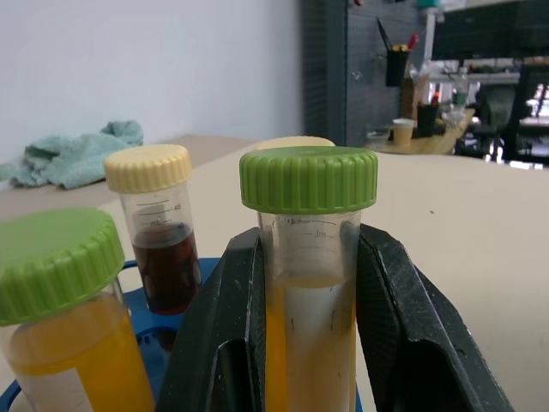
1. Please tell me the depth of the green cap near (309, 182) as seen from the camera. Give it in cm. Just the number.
7.1
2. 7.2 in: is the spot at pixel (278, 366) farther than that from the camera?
No
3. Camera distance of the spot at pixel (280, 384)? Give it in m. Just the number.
0.090
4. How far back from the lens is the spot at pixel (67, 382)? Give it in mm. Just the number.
84
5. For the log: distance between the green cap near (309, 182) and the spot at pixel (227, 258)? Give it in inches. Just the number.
1.1
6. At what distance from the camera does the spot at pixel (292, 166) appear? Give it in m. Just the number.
0.071
